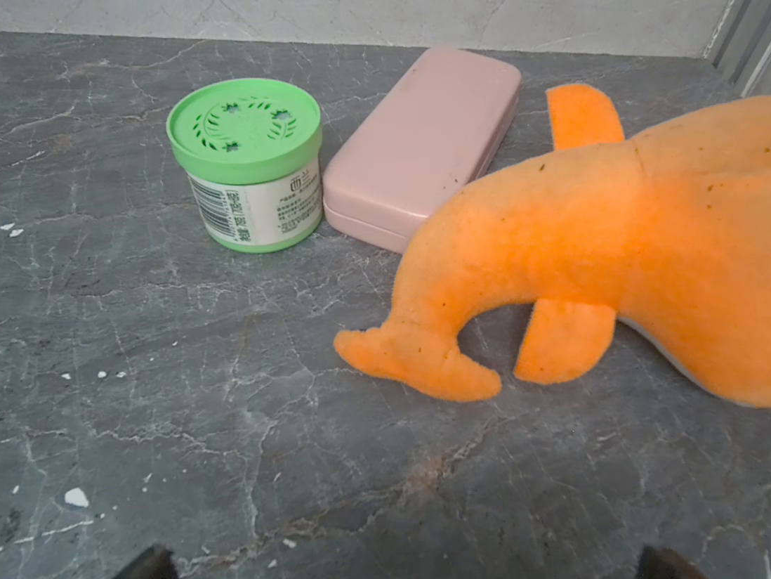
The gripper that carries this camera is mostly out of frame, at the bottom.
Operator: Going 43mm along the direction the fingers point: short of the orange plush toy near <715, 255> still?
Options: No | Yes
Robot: Yes
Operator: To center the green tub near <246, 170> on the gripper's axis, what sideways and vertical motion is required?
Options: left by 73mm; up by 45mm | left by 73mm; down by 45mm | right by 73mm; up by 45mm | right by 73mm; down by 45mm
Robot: left by 73mm; up by 45mm
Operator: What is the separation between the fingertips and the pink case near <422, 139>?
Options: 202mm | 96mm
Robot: 202mm
